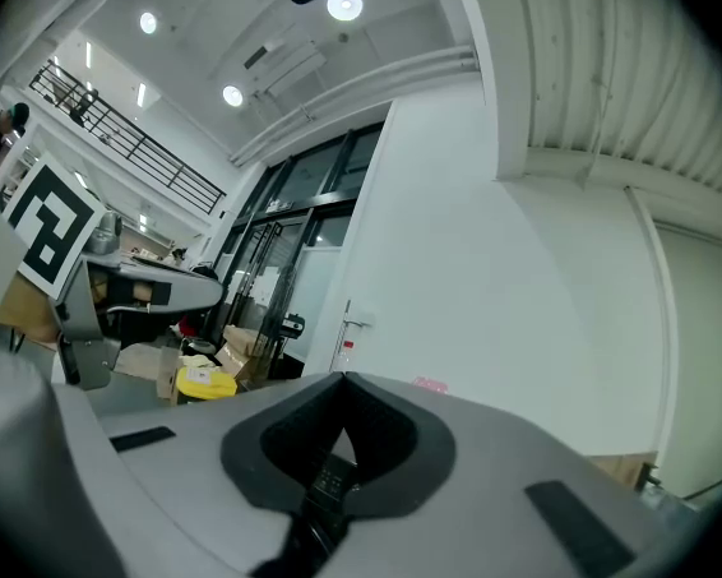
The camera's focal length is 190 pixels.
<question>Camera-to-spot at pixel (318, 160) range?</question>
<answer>The depth of the spot at pixel (318, 160) is 3.2 m.</answer>
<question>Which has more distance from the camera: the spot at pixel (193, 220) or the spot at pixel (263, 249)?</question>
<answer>Checking the spot at pixel (263, 249) against the spot at pixel (193, 220), the farther from the camera turns out to be the spot at pixel (193, 220).</answer>
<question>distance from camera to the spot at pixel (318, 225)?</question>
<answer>The range from the camera to the spot at pixel (318, 225) is 2.4 m.</answer>
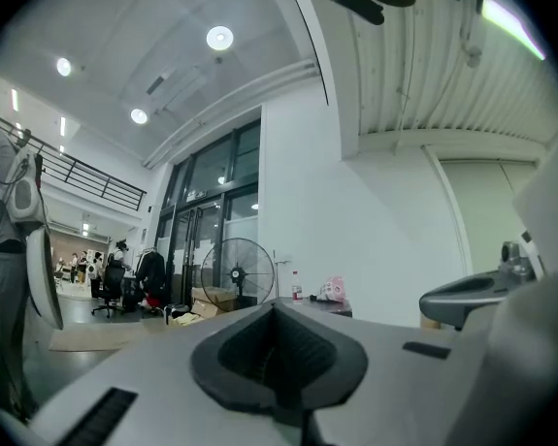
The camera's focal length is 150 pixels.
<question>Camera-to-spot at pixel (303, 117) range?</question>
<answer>The depth of the spot at pixel (303, 117) is 2.1 m.</answer>
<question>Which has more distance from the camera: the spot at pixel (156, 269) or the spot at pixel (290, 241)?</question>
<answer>Checking the spot at pixel (290, 241) against the spot at pixel (156, 269), the farther from the camera turns out to be the spot at pixel (156, 269).</answer>
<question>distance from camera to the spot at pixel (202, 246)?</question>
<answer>The range from the camera to the spot at pixel (202, 246) is 2.5 m.</answer>
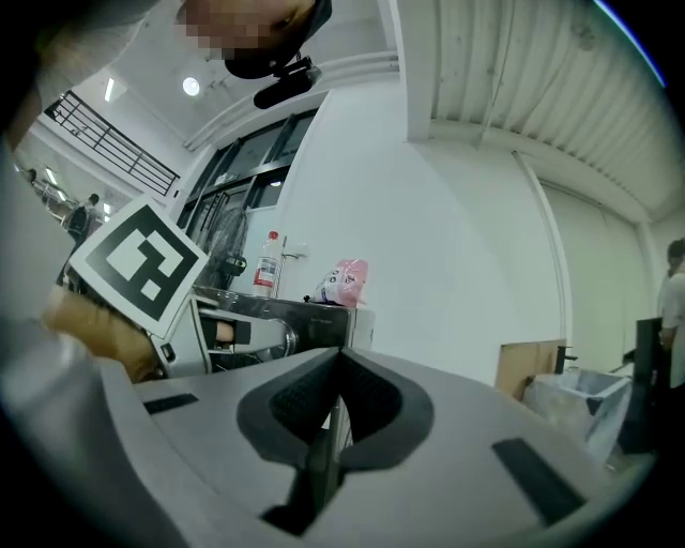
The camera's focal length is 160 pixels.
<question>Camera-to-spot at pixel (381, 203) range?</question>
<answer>The depth of the spot at pixel (381, 203) is 1.1 m.</answer>
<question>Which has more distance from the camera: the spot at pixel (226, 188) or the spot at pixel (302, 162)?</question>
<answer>Checking the spot at pixel (302, 162) against the spot at pixel (226, 188), the farther from the camera turns out to be the spot at pixel (226, 188).</answer>
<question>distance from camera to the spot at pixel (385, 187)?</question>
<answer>The range from the camera to the spot at pixel (385, 187) is 1.1 m.</answer>
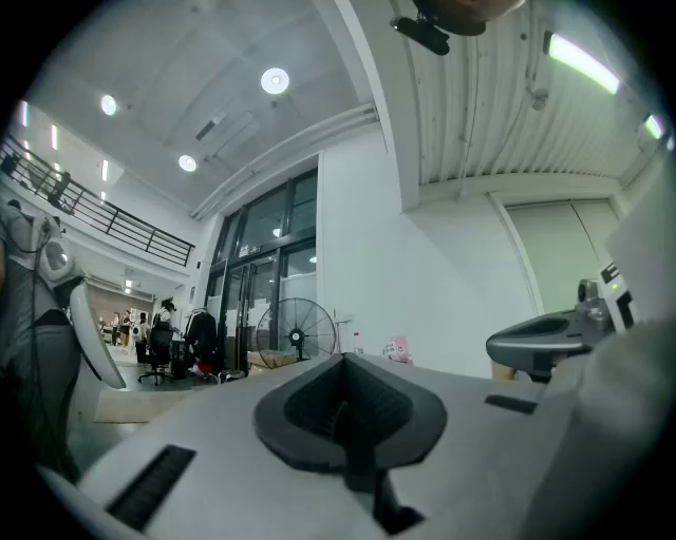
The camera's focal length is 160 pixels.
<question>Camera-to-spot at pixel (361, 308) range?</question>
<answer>The depth of the spot at pixel (361, 308) is 1.6 m.</answer>
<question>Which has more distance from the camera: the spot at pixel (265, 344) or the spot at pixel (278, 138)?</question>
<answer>Checking the spot at pixel (278, 138) against the spot at pixel (265, 344), the farther from the camera turns out to be the spot at pixel (278, 138).</answer>
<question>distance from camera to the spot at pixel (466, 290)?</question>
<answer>The range from the camera to the spot at pixel (466, 290) is 1.3 m.</answer>
